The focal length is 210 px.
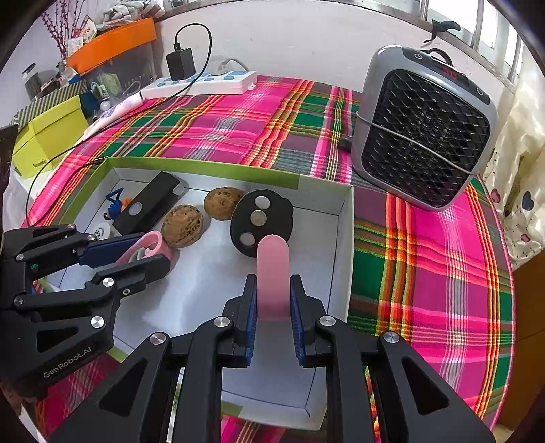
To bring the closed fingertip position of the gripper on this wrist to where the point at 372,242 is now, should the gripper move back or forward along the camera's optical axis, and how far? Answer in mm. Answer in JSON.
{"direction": "forward", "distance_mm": 20}

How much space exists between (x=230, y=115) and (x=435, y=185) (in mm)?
257

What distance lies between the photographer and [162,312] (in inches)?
4.79

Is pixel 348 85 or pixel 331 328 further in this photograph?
pixel 348 85

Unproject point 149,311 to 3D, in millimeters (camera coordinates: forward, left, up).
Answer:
(121, 85, -58)

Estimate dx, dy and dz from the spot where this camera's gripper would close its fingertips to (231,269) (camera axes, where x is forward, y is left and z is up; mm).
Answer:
(10, 28, 9)

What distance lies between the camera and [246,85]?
299 mm

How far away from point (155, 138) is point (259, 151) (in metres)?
0.152

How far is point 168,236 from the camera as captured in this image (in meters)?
0.131

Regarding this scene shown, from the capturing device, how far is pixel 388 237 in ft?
0.497

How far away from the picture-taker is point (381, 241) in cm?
15.0

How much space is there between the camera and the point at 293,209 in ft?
0.536

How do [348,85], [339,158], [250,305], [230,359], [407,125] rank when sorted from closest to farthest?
[230,359] < [250,305] < [407,125] < [339,158] < [348,85]

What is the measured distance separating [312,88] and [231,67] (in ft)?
0.560

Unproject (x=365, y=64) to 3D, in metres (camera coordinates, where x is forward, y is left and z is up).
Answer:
(0.311, -0.201, 0.350)

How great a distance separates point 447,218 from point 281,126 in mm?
219

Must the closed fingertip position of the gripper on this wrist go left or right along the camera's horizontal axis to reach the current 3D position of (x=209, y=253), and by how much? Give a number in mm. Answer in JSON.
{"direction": "left", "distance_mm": 45}

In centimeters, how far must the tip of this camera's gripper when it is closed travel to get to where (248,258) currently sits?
2.7

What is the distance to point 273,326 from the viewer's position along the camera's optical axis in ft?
0.389

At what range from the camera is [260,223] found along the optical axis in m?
0.134

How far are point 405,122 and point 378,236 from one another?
92mm

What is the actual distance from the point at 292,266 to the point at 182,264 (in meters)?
0.079

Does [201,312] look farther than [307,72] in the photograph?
No

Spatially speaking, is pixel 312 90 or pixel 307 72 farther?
pixel 307 72

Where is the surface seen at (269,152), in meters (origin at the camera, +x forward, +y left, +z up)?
(0.206, 0.001, 0.078)

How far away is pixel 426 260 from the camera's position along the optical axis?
139 mm

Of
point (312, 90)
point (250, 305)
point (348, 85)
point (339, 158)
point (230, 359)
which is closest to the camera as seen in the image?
point (230, 359)
